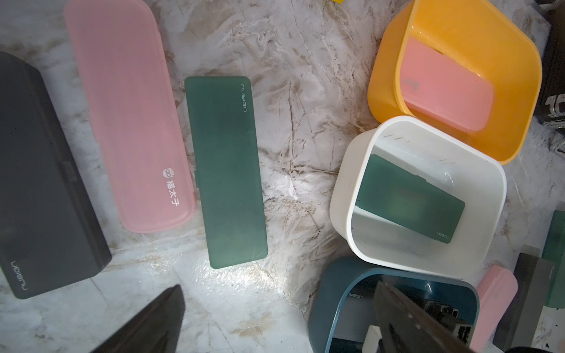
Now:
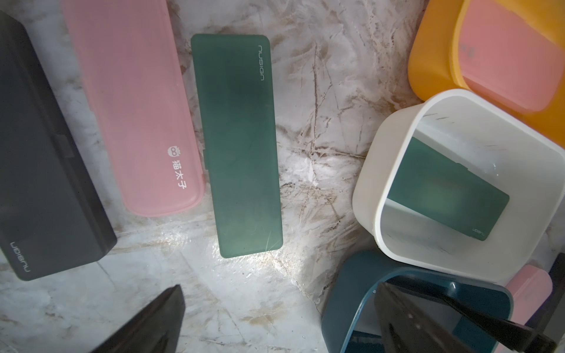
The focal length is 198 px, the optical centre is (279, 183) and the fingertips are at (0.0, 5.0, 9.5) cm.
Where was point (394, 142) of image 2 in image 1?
[357, 159]
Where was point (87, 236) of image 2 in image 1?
[85, 251]
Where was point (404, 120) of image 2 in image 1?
[364, 141]
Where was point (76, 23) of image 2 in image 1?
[87, 69]
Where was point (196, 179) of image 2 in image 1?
[188, 197]
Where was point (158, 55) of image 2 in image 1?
[155, 92]
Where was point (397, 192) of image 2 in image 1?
[367, 202]
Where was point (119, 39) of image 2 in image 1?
[123, 81]
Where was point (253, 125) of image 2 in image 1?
[238, 149]
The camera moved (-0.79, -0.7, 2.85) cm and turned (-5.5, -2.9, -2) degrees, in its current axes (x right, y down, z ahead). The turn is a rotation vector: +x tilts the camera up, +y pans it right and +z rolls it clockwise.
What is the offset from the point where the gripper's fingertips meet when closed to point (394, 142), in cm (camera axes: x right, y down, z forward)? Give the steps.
In image 1: (357, 159)
Lens distortion: small
With the camera's turn undone = (357, 159) rotated by (5.5, 2.9, 2) degrees = (371, 142)
Parallax in x = 371 - 394 = -23 px
Pixels from centre = 371 - 279 = 92 px
Depth = (focal length · move right - pixels from centre · move ahead) / parallax = (198 · (-0.79) - 92 · 2.85) / (-23) = (-156.42 - 262.2) / (-23) = -418.62 / (-23) = 18.2 cm
Right of the camera ≈ 10.5 cm
Down from the camera ≈ -3.5 cm
From the fingertips = (right, down, depth) - fingertips = (10.5, -3.5, 18.2) - (0.0, 5.0, 9.5) = (10.5, -8.5, 8.7) cm
If I closed now, would that point be between the fingertips? no
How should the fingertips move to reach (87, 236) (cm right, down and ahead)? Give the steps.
In image 1: (85, 251)
Lens distortion: small
With the camera's turn undone = (85, 251) rotated by (5.5, 2.9, 2) degrees = (106, 222)
Parallax in x = 106 - 87 = 19 px
Pixels from centre = 106 - 279 = -173 px
Depth = (focal length · move right - pixels from centre · move ahead) / parallax = (198 · (-0.79) - (-173) · 2.85) / 19 = (-156.42 - (-493.05)) / 19 = 336.63 / 19 = 17.7 cm
Right of the camera ≈ -17.1 cm
Down from the camera ≈ 4.4 cm
From the fingertips = (right, down, depth) - fingertips = (-17.1, 4.4, 17.7) - (0.0, 5.0, 9.5) = (-17.1, -0.6, 8.2) cm
If I closed now, would that point be between the fingertips? no
